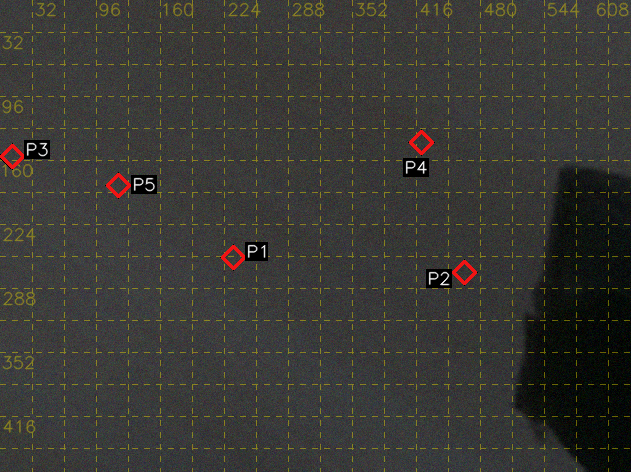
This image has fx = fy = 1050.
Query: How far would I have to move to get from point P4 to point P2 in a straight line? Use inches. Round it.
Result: 1 inch.
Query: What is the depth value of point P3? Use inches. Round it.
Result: 7 inches.
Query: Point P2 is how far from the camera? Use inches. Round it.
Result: 7 inches.
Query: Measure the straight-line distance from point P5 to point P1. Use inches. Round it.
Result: 1 inch.
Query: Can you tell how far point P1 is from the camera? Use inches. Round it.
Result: 6 inches.
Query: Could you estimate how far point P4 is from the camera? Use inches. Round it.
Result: 7 inches.
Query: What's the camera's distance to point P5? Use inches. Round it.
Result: 7 inches.
